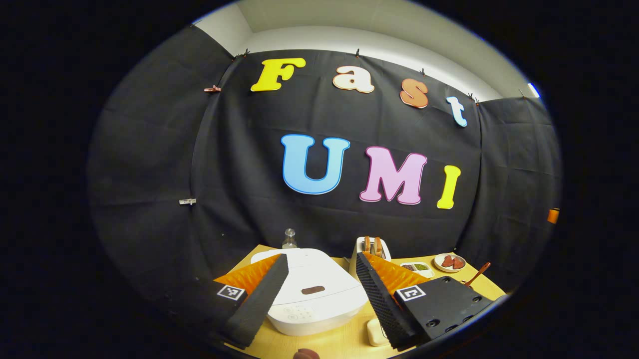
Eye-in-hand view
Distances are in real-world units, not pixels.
dist pixel <280, 204> to pixel <322, 68>?
Answer:
90.7 cm.
Need depth of pixel <278, 172> from the camera.
Answer:
75.3 cm.
In three-dimensional space, how far apart are pixel <212, 270> and pixel <361, 74>?
Answer:
172.2 cm.
How far does pixel <322, 68> lie from the point of view of this shot?
Answer:
71.0 cm.
Find the depth of pixel <361, 74>.
Answer:
71.7 cm.
Pixel <334, 148> — depth?
Answer:
74.7 cm.
